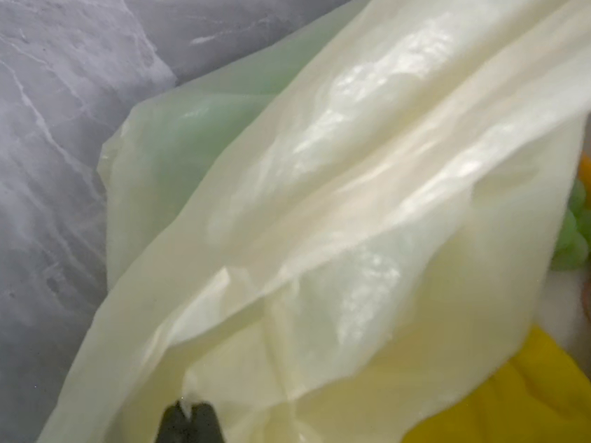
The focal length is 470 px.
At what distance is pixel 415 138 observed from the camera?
0.272 ft

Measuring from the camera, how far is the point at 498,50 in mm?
82

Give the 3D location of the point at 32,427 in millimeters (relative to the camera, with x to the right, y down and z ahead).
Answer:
(-68, 50, 117)

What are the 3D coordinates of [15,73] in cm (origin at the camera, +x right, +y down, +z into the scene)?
(-9.1, -4.5, 13.5)

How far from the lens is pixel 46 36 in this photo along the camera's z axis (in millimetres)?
143

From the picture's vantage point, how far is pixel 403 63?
0.082 m

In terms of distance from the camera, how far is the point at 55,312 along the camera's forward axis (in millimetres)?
126

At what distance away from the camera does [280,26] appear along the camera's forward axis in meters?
0.196

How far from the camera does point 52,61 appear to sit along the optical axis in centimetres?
14.2

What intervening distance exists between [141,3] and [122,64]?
2.8 cm

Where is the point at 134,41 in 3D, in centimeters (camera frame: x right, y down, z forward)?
(-5.9, -6.2, 16.0)

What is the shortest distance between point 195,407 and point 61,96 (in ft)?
0.346

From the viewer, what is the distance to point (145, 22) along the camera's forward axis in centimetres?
16.4

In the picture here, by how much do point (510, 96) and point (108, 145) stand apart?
0.114 meters

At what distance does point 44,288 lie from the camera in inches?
4.94
